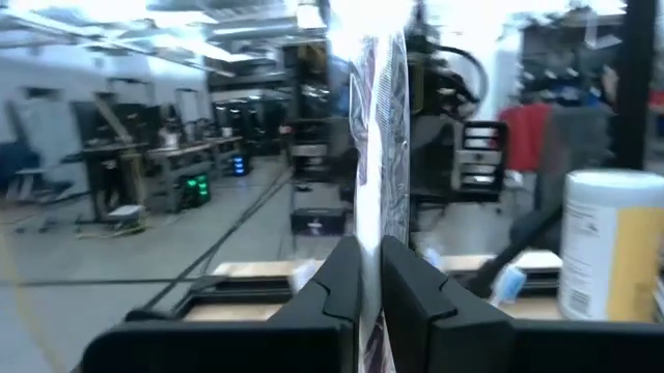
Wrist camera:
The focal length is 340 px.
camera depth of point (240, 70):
5.43 meters
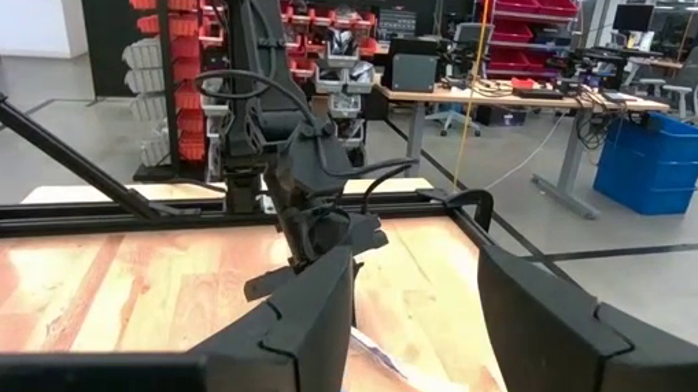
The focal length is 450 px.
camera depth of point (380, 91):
2.37 meters
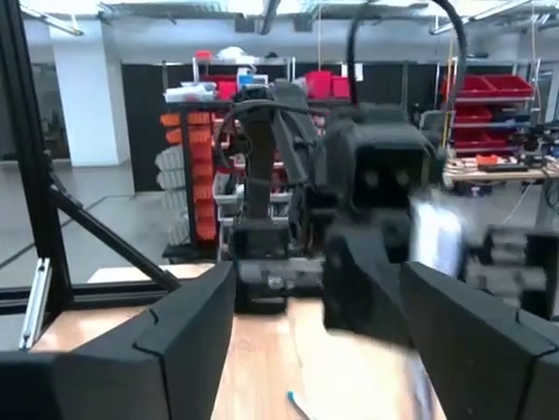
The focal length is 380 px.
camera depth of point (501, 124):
4.62 meters
